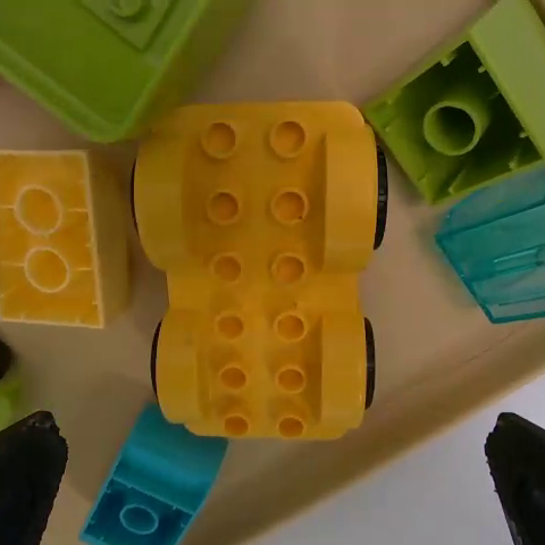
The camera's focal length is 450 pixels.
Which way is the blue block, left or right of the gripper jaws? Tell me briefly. Left.
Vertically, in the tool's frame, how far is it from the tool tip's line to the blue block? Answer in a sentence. Moving 2.0 inches down aligns it.
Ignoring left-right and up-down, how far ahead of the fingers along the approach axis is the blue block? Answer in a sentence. It's 1.2 inches.
